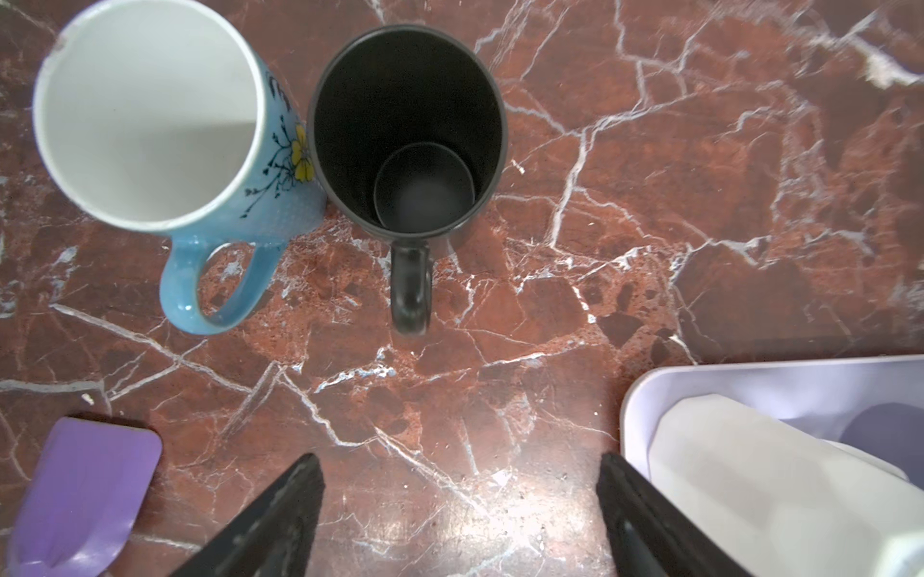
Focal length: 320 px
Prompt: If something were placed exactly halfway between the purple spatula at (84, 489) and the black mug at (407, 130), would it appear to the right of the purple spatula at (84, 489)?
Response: Yes.

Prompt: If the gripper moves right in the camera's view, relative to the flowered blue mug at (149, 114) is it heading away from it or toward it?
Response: Away from it.

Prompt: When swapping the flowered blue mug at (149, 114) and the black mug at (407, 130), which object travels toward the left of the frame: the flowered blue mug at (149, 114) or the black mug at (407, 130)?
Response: The black mug.

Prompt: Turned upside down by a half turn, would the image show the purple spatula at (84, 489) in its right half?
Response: Yes.

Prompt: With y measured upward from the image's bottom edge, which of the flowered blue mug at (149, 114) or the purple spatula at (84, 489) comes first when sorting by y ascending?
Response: The purple spatula.

